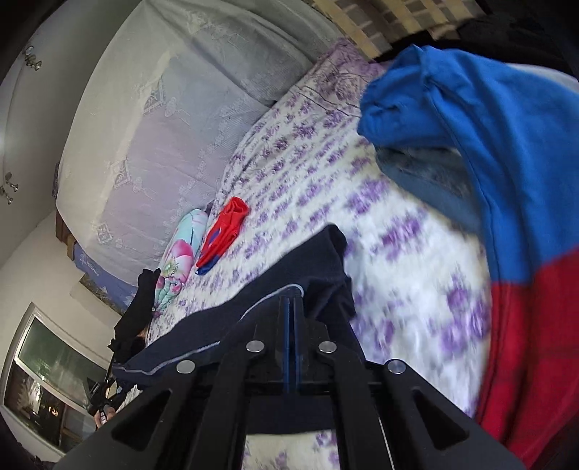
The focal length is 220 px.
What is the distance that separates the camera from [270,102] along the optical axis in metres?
0.74

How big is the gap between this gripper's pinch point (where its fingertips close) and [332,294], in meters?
0.06

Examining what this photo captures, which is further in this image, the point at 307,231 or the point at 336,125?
the point at 336,125

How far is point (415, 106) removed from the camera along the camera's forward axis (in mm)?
183

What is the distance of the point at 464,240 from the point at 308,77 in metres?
0.81

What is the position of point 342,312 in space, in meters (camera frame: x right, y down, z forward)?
(0.041, 0.054, 0.168)

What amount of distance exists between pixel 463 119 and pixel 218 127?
88.3 cm

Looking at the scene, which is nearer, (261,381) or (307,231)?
(261,381)

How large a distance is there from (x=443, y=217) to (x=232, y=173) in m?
0.85

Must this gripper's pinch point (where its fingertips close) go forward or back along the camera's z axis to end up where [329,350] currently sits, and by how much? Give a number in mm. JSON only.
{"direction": "back", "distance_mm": 53}

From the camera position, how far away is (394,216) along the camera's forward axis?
20.6 centimetres

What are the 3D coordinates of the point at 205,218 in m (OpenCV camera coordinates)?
(-0.424, -0.131, 1.046)

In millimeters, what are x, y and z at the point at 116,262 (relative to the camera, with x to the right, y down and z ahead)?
(-1219, 118, 1201)

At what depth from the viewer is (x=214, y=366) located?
6.9 centimetres

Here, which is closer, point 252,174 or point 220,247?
point 220,247

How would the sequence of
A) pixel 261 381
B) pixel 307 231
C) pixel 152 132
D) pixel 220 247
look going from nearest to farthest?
pixel 261 381 < pixel 307 231 < pixel 220 247 < pixel 152 132

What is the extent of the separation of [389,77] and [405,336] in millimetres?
312

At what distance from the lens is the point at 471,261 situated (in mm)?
115

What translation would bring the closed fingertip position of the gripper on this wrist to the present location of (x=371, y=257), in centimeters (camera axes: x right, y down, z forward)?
(7.4, -2.5, 7.1)

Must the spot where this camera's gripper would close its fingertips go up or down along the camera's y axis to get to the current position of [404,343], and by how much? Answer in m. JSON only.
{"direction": "down", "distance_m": 0.030}

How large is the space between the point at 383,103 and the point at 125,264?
163.5 cm

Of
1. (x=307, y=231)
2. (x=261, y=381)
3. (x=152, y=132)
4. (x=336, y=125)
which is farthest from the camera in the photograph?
(x=152, y=132)

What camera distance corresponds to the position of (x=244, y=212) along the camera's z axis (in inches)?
26.94

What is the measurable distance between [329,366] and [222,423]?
0.04 metres

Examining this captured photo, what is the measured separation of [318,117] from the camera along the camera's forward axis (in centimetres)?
61.6

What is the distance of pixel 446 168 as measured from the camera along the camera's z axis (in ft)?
0.53

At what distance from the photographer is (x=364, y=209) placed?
251 millimetres
